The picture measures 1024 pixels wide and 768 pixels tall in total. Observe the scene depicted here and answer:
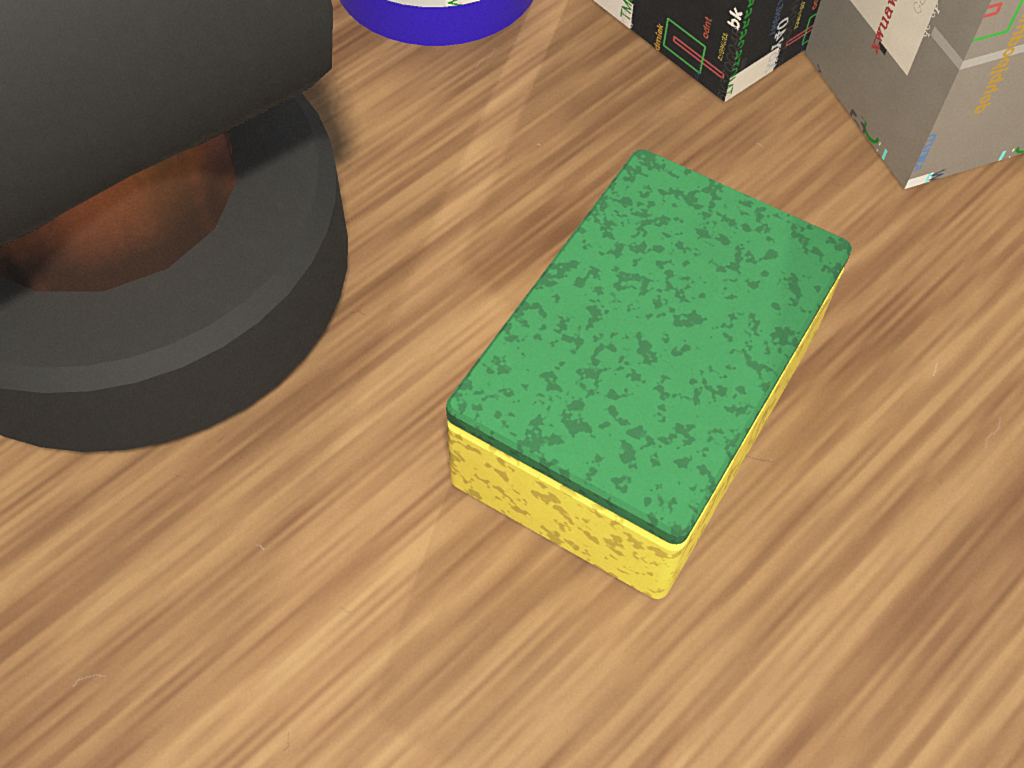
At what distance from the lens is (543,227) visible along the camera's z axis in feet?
1.03

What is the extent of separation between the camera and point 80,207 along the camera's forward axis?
23.6 centimetres

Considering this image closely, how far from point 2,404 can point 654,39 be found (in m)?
0.21

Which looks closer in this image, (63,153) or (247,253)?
(63,153)

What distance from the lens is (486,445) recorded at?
24.5cm

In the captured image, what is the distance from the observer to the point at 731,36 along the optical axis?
1.054 feet

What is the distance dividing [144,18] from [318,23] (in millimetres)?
36

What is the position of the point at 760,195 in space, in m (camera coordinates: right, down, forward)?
(0.070, -0.053, 0.322)

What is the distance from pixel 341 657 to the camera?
25.0 centimetres

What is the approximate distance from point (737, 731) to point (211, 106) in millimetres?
169

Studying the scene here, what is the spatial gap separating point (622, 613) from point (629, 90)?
16.5 centimetres

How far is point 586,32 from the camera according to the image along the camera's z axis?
35.6 centimetres

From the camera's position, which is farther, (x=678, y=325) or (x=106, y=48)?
(x=678, y=325)

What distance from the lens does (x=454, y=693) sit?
247mm

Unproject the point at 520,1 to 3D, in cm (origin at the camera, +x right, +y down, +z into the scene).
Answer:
(0.3, -11.9, 35.4)

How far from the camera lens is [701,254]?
26.4 centimetres

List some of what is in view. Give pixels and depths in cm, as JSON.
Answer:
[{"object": "sponge", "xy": [642, 368], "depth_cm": 24.7}]

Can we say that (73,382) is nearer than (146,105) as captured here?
No
